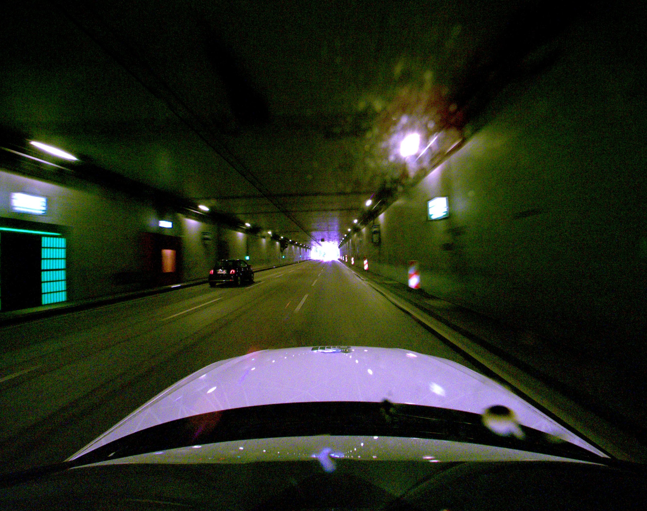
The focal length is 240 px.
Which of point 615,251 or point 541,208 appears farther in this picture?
point 541,208

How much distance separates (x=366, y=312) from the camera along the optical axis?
6588 mm

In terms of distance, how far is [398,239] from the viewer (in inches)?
485

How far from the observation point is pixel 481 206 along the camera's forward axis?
5.48 metres

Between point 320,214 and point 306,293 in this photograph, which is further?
point 320,214

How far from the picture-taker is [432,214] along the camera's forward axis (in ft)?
26.3

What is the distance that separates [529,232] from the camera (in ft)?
13.7

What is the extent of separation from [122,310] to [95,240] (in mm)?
3980

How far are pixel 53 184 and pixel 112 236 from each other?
8.51ft

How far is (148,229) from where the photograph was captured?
12.1 m

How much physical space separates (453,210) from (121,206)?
517 inches

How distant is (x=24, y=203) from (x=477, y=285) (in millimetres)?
12717

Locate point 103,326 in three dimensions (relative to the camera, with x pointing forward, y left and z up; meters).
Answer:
(5.62, 5.21, -1.67)

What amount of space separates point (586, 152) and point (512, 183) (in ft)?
4.26

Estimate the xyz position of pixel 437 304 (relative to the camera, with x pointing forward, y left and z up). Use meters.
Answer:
(6.74, -3.05, -1.37)

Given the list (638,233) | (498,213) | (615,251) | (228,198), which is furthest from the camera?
(228,198)

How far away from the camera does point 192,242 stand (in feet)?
52.2

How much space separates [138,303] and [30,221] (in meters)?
3.79

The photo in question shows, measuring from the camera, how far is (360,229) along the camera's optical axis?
90.3 ft

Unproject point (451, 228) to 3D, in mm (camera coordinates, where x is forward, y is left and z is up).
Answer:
(6809, -3473, 699)

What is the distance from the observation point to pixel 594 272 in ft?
10.3

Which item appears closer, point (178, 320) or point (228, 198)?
point (178, 320)

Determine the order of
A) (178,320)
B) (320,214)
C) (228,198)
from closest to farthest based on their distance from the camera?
(178,320) → (228,198) → (320,214)
